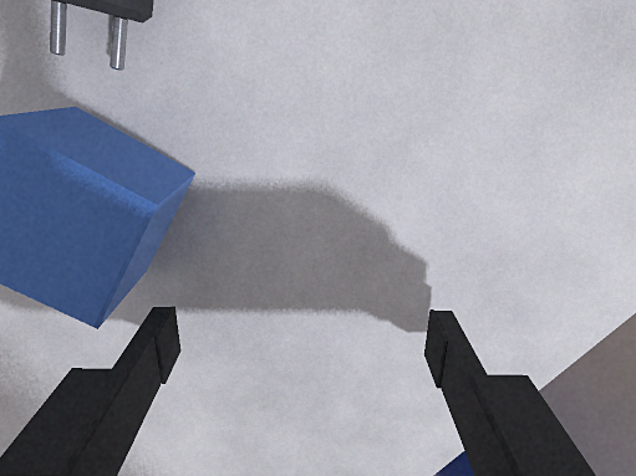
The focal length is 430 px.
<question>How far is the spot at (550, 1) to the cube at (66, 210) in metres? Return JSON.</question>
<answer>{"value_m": 0.167}</answer>
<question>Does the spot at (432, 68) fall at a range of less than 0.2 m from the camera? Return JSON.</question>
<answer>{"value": true}</answer>
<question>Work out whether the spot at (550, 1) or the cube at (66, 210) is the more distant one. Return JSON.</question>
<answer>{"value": "spot at (550, 1)"}</answer>
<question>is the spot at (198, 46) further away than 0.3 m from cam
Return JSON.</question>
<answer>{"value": false}</answer>
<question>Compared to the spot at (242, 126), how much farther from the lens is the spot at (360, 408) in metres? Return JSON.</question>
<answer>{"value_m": 0.046}</answer>
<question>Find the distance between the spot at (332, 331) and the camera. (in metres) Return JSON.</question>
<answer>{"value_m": 0.192}</answer>
